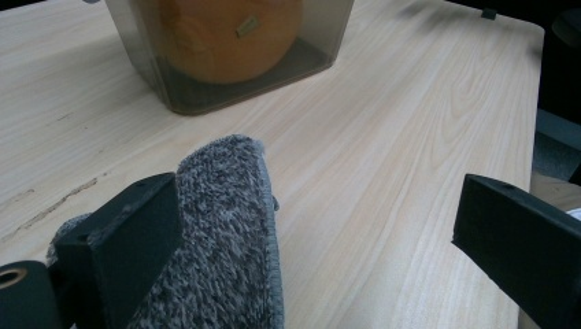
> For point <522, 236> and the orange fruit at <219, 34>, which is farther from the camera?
My answer is the orange fruit at <219, 34>.
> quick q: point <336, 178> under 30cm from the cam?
Yep
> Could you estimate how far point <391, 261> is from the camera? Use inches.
7.1in, roughly.
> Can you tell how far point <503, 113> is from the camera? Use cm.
It's 29.8cm away.
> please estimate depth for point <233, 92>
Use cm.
26.6cm from the camera.
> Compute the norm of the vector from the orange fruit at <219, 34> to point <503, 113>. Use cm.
approx 28.2cm
